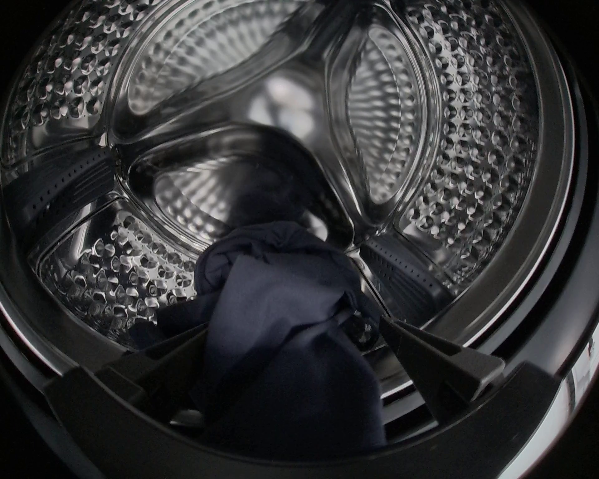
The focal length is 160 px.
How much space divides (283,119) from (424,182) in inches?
9.75

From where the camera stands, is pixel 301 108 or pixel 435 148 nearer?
pixel 301 108

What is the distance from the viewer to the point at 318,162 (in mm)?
188

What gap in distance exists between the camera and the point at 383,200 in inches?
10.40

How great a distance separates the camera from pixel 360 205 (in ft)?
0.817

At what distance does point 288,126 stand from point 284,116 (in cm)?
1.2

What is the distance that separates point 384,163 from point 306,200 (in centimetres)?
14.9

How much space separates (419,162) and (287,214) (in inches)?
9.79

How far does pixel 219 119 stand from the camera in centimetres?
14.1

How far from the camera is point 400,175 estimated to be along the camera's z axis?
0.247 m

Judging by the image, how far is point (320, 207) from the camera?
9.49 inches

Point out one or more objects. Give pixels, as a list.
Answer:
- dark navy garment (281, 325)

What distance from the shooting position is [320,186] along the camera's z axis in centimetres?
21.3

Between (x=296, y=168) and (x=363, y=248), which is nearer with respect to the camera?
(x=296, y=168)

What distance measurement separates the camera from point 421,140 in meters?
0.209

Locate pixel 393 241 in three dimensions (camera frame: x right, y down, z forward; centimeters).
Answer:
(15.7, 0.4, 24.5)

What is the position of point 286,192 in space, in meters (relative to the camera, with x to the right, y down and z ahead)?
(-0.017, -0.064, 0.219)
